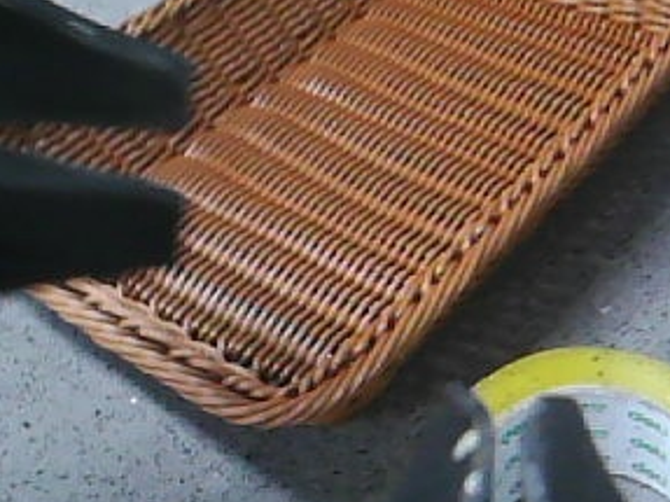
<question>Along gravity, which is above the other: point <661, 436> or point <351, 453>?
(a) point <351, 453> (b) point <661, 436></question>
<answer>b</answer>
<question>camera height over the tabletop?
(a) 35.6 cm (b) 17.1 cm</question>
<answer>a</answer>
